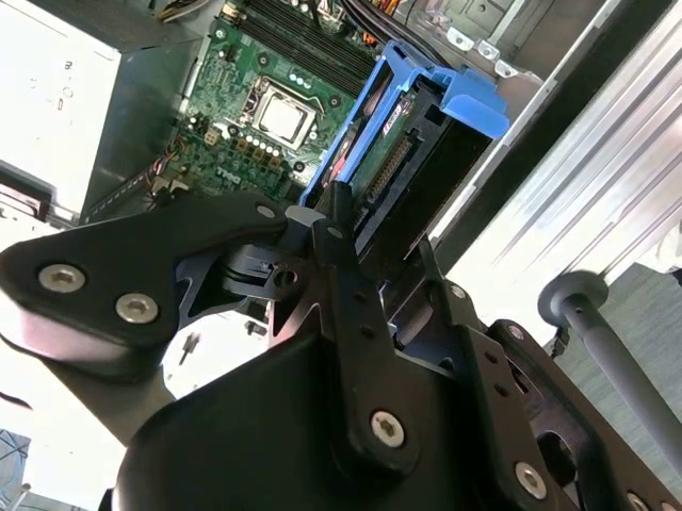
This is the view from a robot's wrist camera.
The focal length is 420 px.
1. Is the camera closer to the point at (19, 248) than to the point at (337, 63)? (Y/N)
Y
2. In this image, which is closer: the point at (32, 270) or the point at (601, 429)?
the point at (32, 270)
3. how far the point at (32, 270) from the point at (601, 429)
11.5 centimetres
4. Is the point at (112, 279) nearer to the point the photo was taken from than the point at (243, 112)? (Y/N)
Y
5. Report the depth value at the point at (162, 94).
36.2 centimetres
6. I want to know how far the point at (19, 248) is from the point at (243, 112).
36.8 centimetres
